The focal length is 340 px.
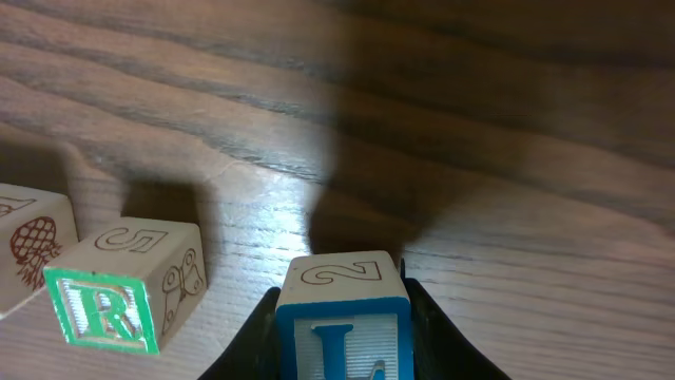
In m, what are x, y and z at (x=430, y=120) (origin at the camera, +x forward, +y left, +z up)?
(0.094, -0.027, 0.019)

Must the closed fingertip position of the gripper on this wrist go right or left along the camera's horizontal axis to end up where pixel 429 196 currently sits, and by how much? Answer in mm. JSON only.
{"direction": "right", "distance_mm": 29}

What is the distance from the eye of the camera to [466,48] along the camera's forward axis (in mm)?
86

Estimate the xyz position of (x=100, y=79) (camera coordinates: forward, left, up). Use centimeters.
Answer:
(10.1, 7.0, 3.2)

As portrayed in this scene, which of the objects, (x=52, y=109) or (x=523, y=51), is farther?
(x=52, y=109)

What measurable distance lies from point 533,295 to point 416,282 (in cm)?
4.9

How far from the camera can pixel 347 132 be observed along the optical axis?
98mm

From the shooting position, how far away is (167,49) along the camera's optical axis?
95 millimetres

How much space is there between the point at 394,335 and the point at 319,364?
0.061ft

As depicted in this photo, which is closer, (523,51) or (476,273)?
(523,51)

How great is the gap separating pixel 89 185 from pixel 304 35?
89mm

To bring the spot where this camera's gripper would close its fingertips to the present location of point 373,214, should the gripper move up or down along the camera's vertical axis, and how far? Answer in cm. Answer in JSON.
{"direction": "up", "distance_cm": 2.7}

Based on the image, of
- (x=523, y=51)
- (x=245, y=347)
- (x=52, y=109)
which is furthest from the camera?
(x=52, y=109)

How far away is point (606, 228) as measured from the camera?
0.099 meters

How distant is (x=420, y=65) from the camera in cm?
8.9

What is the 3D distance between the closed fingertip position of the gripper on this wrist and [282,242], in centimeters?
3.1

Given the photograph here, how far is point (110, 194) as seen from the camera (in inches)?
4.56

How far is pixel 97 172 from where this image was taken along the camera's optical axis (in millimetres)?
113

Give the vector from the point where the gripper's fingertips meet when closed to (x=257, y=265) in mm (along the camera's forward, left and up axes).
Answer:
(24, 26, 8)

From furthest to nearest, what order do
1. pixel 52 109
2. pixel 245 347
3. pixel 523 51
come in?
1. pixel 52 109
2. pixel 523 51
3. pixel 245 347

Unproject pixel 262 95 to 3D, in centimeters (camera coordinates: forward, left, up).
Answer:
(9.7, 2.0, 2.6)

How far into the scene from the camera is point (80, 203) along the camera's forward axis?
119 mm

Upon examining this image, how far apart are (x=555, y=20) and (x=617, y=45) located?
0.016 metres

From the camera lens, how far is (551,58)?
0.278 feet

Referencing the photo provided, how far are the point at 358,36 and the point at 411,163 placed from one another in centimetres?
3.7

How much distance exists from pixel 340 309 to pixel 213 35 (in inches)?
3.09
